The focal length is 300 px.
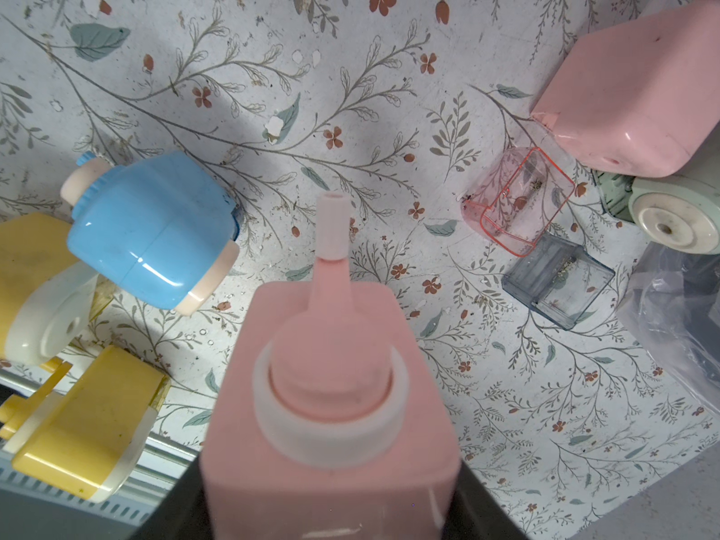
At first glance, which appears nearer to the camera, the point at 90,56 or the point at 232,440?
the point at 232,440

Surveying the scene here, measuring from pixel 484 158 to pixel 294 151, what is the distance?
14.3 cm

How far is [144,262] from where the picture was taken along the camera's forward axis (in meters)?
0.133

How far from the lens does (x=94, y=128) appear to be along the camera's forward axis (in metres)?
0.176

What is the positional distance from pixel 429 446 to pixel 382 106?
7.86 inches

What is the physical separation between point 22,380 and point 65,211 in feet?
0.501

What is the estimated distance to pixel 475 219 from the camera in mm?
251

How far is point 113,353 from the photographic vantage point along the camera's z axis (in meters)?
0.228

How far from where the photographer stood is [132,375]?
22.8 centimetres

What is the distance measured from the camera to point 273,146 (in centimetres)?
20.3

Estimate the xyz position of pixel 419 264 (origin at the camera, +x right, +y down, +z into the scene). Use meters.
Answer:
(0.049, -0.004, 0.263)

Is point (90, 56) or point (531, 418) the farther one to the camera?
point (531, 418)

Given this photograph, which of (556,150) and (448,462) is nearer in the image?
(448,462)

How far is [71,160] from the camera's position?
0.588 feet

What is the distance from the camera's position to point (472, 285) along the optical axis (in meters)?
0.283

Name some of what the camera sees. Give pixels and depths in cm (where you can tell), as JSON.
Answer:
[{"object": "blue round sharpener", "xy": [152, 229], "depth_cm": 13.2}, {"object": "pale green sharpener", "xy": [697, 201]}, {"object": "grey clear tray", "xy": [555, 280]}]

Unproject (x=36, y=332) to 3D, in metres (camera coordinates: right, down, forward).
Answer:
(-0.162, 0.029, 0.138)

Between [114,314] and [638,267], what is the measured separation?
465 millimetres
